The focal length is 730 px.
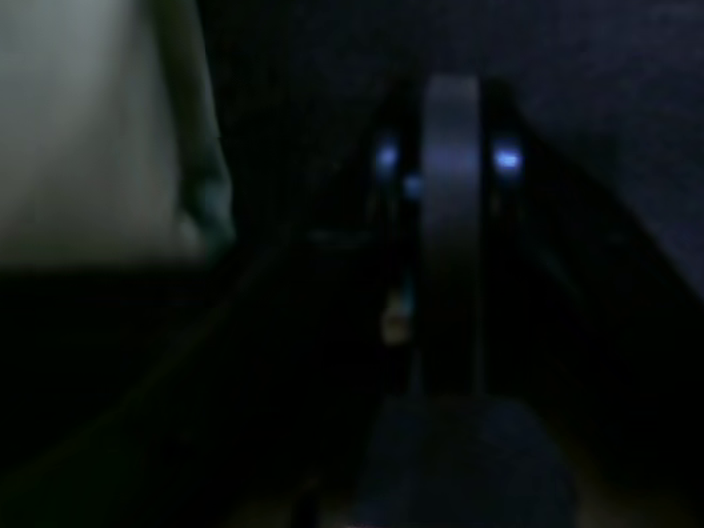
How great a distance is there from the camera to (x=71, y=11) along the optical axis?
0.492 ft

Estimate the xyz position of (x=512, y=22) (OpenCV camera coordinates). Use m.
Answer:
(0.030, -0.046, 0.132)

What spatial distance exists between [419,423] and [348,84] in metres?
0.08

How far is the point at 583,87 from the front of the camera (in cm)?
13.3

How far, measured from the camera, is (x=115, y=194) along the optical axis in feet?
0.54

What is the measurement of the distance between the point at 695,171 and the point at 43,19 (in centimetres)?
13.2

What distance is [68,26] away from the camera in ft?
0.50

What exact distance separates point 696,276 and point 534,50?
5.7 cm

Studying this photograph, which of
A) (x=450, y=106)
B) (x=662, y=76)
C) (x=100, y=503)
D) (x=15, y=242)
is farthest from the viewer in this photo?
(x=15, y=242)

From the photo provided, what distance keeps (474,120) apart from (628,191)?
6.1 cm

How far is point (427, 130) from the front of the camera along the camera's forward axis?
0.09 meters

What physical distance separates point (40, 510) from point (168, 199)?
4.41 inches

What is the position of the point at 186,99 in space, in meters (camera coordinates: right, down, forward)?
(-0.033, -0.034, 0.152)

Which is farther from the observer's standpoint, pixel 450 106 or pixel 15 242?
pixel 15 242

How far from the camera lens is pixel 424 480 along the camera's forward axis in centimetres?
17.2

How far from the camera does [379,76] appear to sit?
0.464 feet

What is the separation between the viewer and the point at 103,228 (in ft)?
0.55

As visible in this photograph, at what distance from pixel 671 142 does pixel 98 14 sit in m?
0.12

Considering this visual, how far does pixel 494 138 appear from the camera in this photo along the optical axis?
3.59 inches

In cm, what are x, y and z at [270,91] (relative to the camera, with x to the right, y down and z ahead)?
(-1.6, -3.5, 14.8)

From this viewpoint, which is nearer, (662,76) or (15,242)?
(662,76)

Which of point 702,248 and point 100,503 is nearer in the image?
point 100,503

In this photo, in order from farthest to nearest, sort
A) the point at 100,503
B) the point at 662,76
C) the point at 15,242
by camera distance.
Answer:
the point at 15,242, the point at 662,76, the point at 100,503
